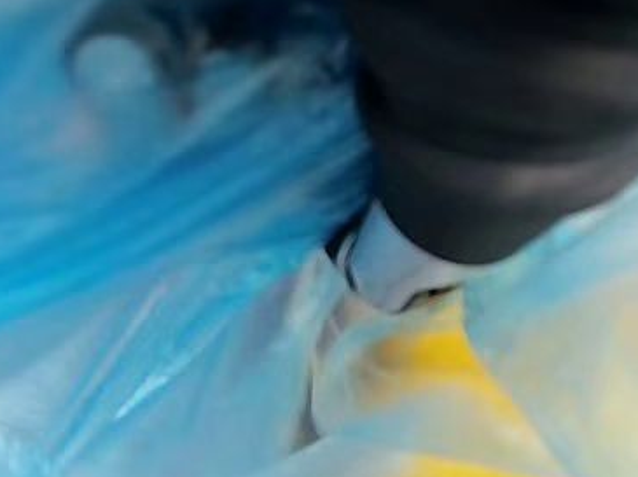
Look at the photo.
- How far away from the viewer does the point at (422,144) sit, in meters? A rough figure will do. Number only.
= 0.07
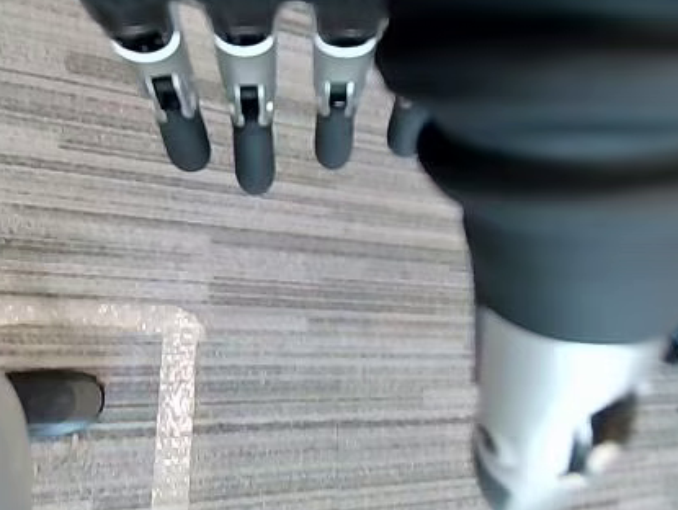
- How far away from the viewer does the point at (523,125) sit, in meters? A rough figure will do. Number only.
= 0.07
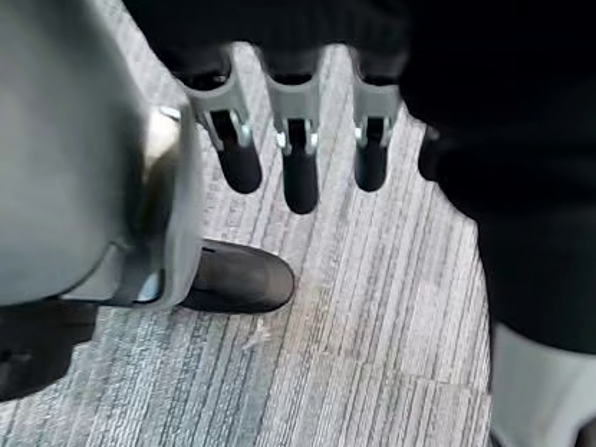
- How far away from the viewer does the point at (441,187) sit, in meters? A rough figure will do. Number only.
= 0.06
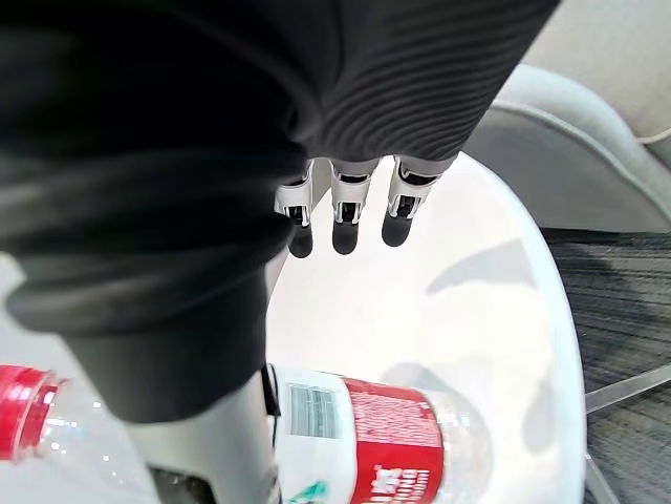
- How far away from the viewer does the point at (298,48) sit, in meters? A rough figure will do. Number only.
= 0.04
